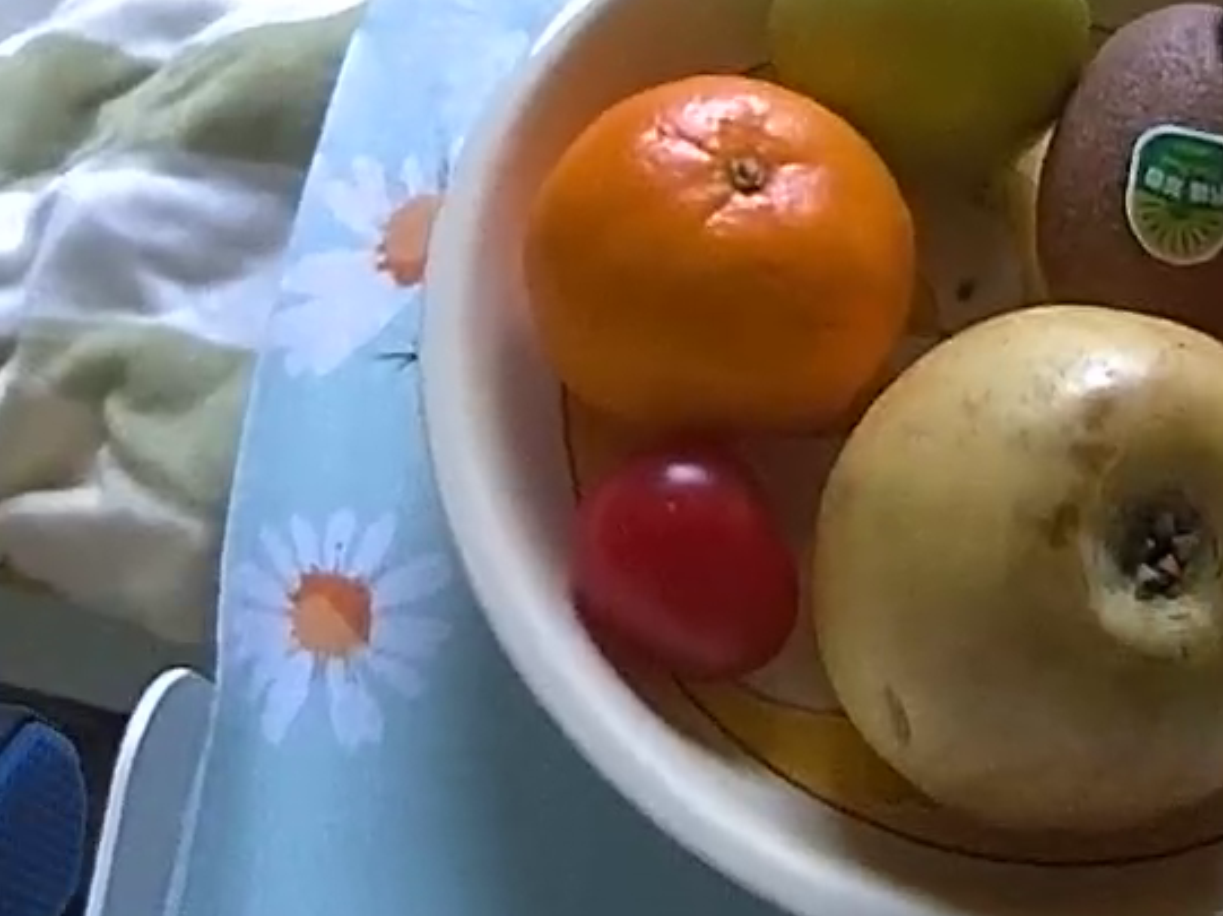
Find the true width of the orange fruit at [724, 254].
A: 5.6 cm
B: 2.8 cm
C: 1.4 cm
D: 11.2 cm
A
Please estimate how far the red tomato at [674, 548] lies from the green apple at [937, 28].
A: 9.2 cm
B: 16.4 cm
A
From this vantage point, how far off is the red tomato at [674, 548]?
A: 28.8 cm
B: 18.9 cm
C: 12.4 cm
B
